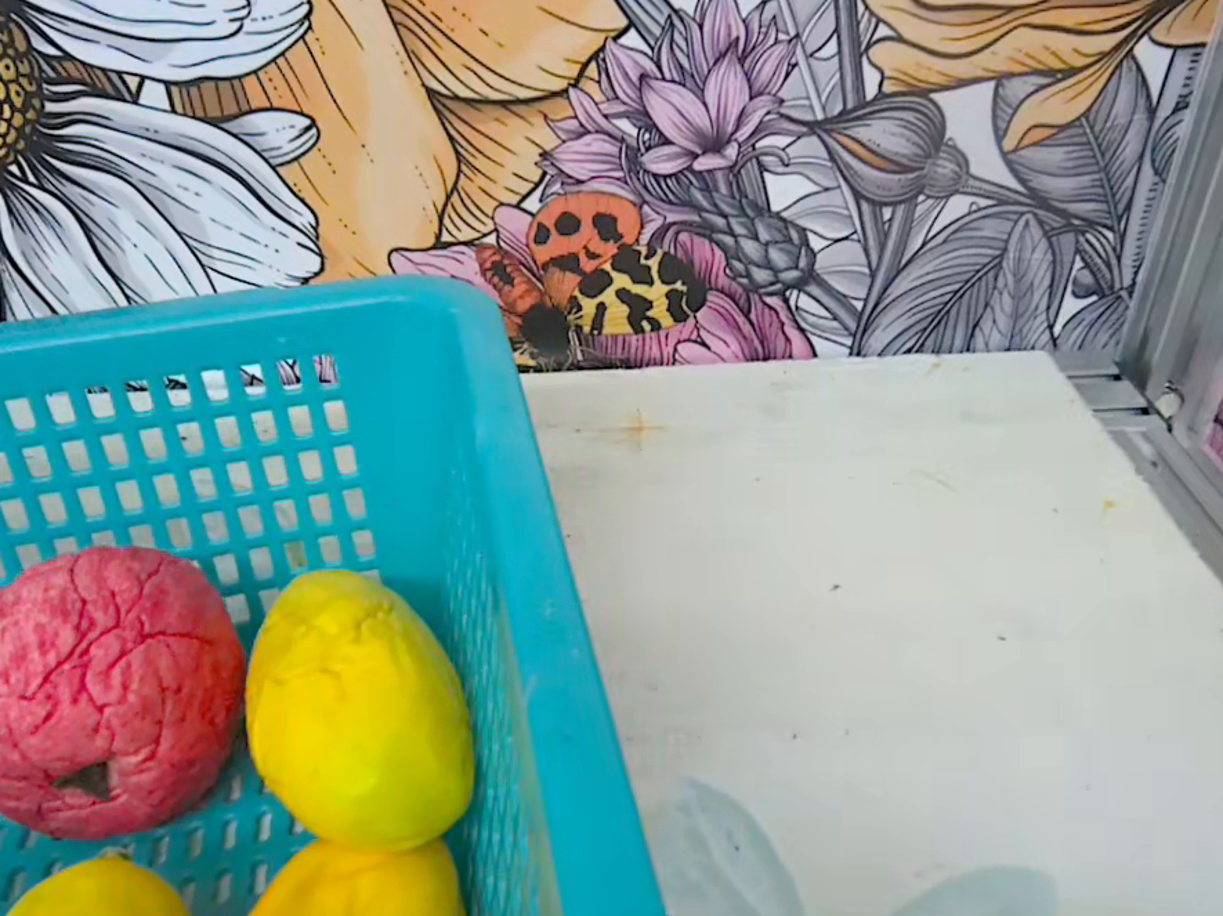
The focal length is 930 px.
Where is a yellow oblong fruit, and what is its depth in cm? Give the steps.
Position in the image: (357, 691)
Edge pixels: (359, 575), (359, 847)
Apparent size = 847 - 575 = 272 px
Real size ≈ 5.9 cm
Depth = focal length · real size / apparent size = 930 · 5.9 / 272 = 20.2 cm
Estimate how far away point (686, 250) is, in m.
0.456
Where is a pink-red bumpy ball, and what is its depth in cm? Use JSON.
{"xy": [100, 656], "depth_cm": 22.1}
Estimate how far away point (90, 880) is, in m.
0.196
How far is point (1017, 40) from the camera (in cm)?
40.8
